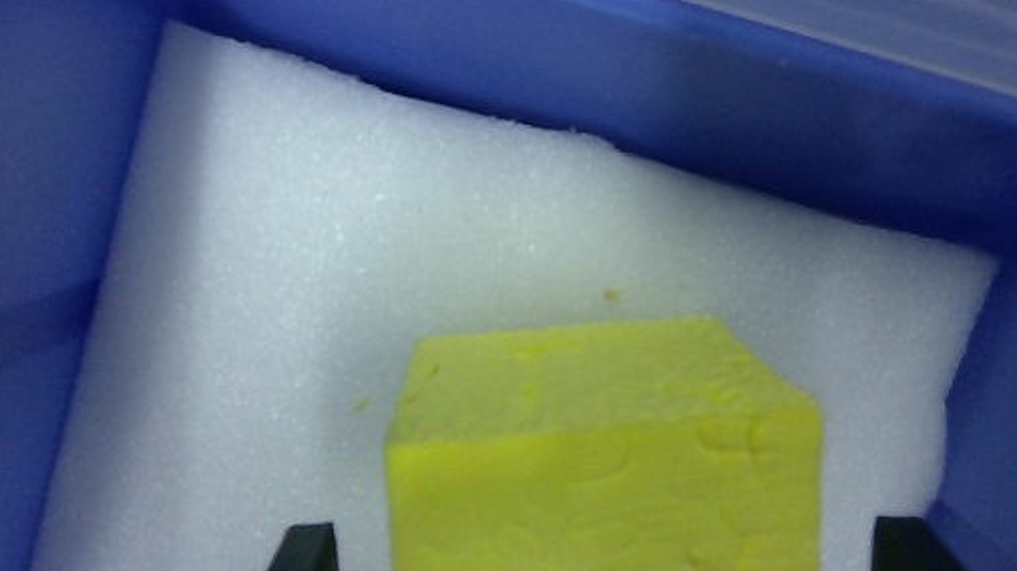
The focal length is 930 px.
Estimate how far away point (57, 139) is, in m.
0.15
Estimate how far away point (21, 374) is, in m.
0.16
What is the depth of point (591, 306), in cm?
18.1
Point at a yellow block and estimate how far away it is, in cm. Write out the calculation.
Location: (603, 485)
Edges: (390, 506), (817, 506)
Size in the image = 817 - 390 = 427 px
Real size ≈ 5.8 cm
Distance from the camera = focal length * real size / size in the image = 930 * 5.8 / 427 = 12.6 cm
